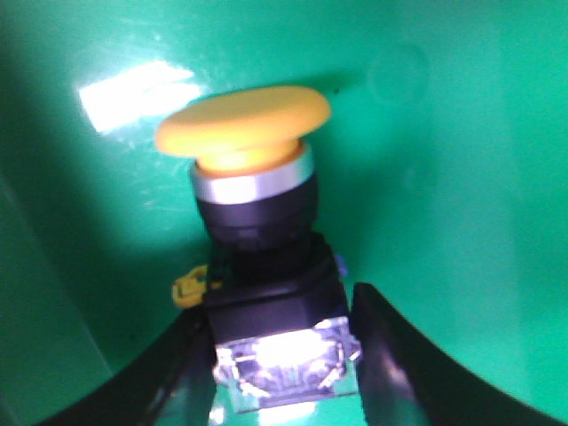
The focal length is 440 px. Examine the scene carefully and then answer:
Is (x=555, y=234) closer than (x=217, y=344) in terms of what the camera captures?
No

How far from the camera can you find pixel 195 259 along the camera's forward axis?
0.130 metres

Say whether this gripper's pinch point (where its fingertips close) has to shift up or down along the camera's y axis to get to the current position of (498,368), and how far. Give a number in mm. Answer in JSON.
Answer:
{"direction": "down", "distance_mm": 26}

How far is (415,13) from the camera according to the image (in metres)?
0.114

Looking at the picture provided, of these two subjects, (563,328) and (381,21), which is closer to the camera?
(381,21)

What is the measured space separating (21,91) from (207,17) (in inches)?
1.99

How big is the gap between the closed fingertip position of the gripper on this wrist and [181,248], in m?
0.039

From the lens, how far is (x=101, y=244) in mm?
126

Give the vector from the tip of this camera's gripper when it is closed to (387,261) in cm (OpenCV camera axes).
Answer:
(3.0, -1.4, 1.9)

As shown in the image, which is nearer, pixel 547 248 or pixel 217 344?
pixel 217 344

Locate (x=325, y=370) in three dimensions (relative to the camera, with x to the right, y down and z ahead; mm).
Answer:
(11, 42, 109)

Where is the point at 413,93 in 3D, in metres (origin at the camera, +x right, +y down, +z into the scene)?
(0.036, -0.030, 0.120)

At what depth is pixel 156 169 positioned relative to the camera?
12.1 centimetres

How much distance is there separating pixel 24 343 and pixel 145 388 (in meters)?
0.055

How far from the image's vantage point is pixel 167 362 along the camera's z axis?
0.261ft

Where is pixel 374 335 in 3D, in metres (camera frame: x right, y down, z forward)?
(0.020, 0.028, 0.092)

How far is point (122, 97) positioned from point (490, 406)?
0.104m

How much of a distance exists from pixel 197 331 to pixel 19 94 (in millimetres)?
76

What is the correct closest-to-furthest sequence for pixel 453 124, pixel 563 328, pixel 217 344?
pixel 217 344
pixel 453 124
pixel 563 328

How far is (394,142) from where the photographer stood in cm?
12.4

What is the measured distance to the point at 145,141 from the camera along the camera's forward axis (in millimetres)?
118

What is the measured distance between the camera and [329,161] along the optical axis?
0.124 meters

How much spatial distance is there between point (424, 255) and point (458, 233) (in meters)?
0.012

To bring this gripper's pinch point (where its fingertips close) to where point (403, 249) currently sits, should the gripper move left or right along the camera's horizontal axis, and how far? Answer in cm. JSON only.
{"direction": "right", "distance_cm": 3.5}

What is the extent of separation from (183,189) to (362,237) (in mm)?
55

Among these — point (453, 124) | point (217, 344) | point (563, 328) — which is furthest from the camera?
point (563, 328)

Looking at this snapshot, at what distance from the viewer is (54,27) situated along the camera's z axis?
0.354 feet
